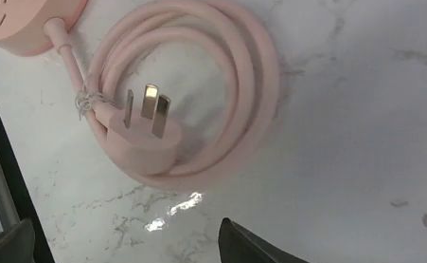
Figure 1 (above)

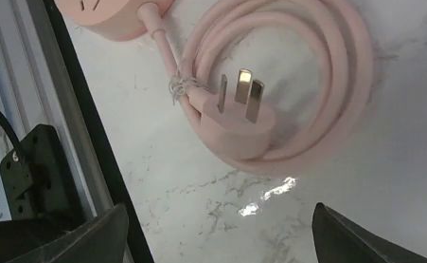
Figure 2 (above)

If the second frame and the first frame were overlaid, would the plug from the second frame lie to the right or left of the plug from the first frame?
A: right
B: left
A
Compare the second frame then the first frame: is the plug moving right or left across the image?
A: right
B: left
B
